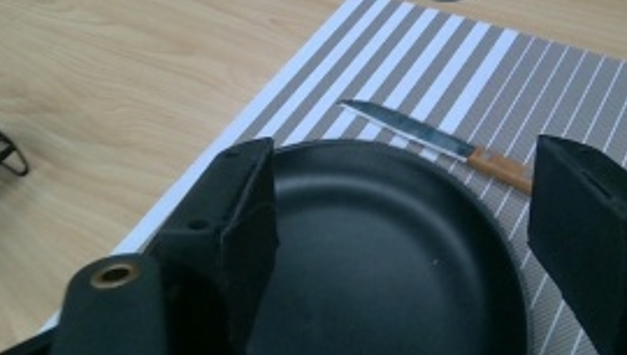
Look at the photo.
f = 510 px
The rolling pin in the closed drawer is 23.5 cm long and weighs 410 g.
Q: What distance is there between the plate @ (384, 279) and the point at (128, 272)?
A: About 8.9 inches apart.
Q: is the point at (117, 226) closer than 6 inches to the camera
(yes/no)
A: no
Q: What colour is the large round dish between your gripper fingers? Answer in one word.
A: Black
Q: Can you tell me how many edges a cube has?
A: Twelve edges
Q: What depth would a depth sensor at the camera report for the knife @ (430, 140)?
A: It's about 12.8 inches away.
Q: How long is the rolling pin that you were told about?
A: The rolling pin is 23.5 cm long.
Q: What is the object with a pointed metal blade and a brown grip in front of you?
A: A knife
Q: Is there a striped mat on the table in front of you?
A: Yes, there is a striped mat on the table.
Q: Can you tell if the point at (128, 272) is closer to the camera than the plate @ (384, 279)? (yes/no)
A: yes
